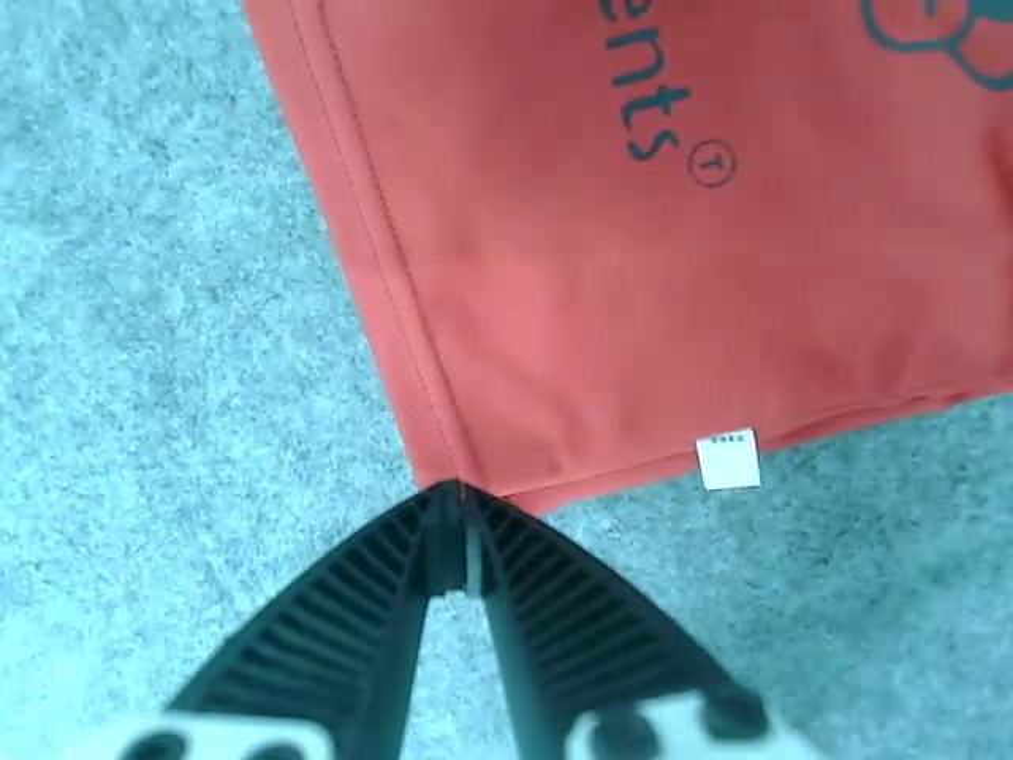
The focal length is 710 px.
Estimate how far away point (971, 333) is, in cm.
18.4
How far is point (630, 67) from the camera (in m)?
0.168
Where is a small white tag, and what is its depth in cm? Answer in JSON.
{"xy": [727, 459], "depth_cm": 19.4}
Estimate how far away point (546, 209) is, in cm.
17.9
